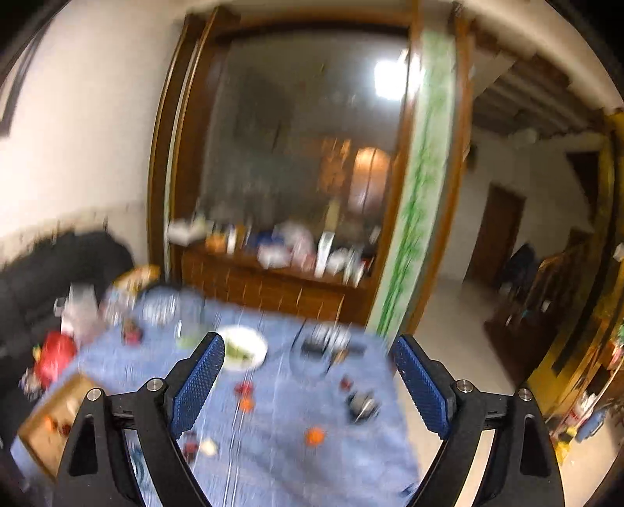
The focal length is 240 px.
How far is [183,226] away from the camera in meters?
1.272

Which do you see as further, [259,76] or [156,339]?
[259,76]

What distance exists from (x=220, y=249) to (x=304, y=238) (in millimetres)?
444

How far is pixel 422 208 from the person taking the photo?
1.027m

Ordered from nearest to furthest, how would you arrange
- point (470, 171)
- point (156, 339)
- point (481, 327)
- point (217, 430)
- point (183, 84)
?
1. point (217, 430)
2. point (156, 339)
3. point (183, 84)
4. point (481, 327)
5. point (470, 171)

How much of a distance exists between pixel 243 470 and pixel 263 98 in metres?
1.507

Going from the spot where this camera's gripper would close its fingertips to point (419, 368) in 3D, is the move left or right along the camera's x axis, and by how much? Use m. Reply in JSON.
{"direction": "right", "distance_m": 0.047}

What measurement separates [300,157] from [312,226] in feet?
1.181

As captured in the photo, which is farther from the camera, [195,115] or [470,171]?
[470,171]

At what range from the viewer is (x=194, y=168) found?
51.19 inches

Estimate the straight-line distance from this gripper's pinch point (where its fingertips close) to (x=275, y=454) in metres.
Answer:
0.420

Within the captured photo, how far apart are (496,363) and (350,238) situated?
2.266m

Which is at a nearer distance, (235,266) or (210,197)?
(235,266)

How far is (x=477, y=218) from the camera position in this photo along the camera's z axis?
364.1 cm

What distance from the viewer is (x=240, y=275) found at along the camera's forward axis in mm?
1193

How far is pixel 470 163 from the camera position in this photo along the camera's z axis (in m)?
3.362

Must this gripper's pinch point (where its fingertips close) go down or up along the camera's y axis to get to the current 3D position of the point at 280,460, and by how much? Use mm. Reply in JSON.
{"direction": "down", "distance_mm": 342}

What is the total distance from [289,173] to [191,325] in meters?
0.881

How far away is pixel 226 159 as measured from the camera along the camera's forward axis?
48.73 inches

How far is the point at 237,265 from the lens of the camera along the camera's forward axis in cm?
118.0

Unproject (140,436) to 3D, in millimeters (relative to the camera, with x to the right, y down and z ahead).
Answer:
(-51, 51, 46)

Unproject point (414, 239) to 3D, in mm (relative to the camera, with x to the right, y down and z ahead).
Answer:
(521, -146, 1086)

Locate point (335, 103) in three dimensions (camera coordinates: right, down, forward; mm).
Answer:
(134, -820, 977)

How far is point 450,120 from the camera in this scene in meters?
0.833

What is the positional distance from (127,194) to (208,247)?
0.891 meters

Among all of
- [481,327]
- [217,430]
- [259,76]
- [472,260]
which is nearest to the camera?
[217,430]

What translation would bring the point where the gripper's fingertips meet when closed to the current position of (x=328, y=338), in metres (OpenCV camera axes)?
(0.064, 0.192, 0.633)
